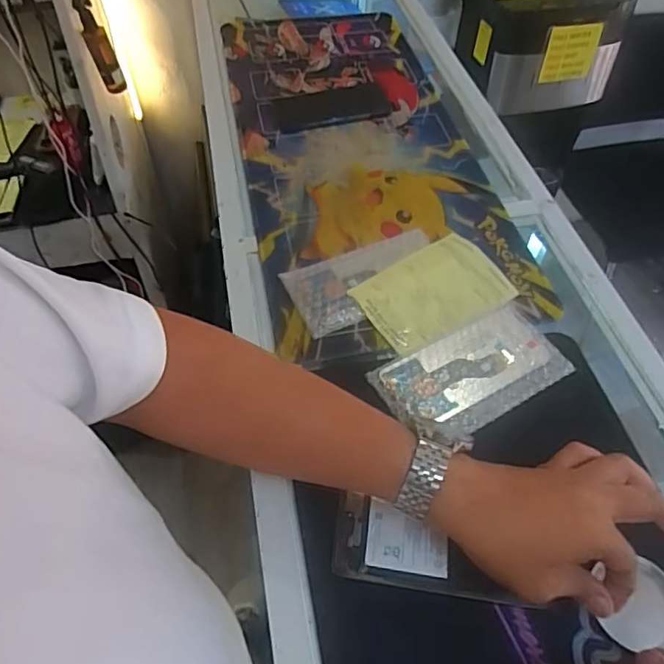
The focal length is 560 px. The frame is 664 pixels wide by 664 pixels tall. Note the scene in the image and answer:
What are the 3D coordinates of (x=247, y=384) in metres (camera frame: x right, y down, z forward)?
(-0.057, 0.035, 0.383)

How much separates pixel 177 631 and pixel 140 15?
52.40 inches

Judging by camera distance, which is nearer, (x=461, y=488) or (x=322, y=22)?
(x=461, y=488)

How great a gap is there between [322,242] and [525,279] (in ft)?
0.744

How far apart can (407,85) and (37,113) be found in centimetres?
91.9

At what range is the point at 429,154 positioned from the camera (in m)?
0.726

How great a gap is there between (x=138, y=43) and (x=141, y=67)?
0.058 metres

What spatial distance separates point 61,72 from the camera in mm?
1187

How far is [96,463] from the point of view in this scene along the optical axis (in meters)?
0.335

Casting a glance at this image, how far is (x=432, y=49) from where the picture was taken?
3.180 feet

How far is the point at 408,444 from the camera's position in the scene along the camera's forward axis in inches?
15.04

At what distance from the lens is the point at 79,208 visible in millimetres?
1042

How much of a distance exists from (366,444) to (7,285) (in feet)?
0.766

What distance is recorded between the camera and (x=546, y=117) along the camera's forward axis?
162.1 cm

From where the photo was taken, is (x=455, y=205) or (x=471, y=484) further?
(x=455, y=205)

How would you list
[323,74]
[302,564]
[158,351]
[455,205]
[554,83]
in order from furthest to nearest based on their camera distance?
[554,83]
[323,74]
[455,205]
[302,564]
[158,351]

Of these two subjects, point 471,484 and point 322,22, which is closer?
point 471,484

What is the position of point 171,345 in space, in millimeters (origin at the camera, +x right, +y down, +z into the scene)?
(-108, 8, 378)

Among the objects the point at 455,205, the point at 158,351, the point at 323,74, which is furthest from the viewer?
the point at 323,74

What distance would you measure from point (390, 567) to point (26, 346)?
0.296 m

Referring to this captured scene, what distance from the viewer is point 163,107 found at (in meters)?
1.434

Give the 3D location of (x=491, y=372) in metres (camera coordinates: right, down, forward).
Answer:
(0.150, 0.037, 0.533)

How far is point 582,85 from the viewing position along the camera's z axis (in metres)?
1.234
